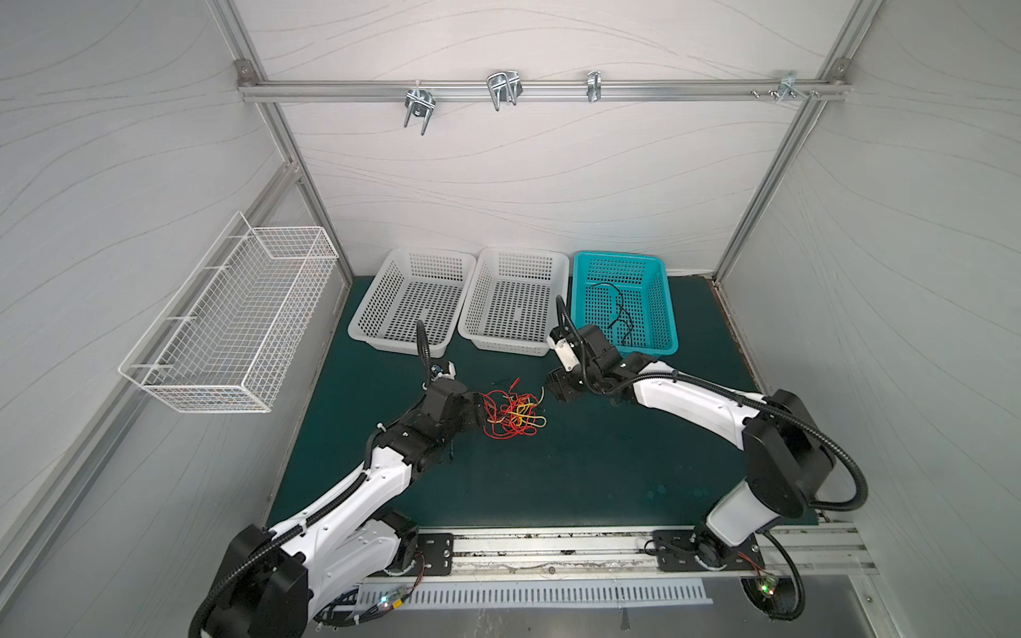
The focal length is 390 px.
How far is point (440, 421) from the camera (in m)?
0.640
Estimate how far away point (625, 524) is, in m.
0.795
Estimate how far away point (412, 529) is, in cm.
67.2
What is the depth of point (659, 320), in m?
1.062
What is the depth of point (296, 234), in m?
0.782
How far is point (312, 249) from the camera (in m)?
0.732
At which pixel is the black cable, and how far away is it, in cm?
(622, 310), 115.9 cm
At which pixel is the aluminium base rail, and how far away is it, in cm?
(507, 547), 76.6 cm
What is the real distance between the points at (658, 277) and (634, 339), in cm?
19.9
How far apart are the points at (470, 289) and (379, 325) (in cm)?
27.6
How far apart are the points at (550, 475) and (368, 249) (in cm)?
83.2
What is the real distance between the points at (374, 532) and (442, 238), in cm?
78.5
